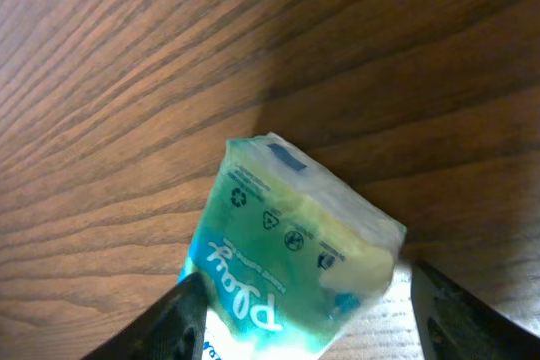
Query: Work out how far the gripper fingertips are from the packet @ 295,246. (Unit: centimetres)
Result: Close to 2.7 cm.
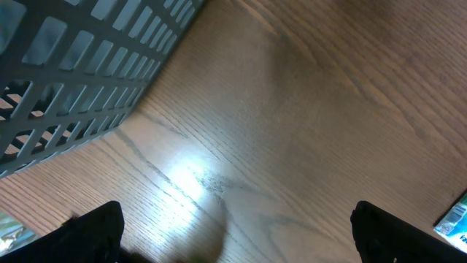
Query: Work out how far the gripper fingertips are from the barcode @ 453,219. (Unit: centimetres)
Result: Close to 36.0 cm.
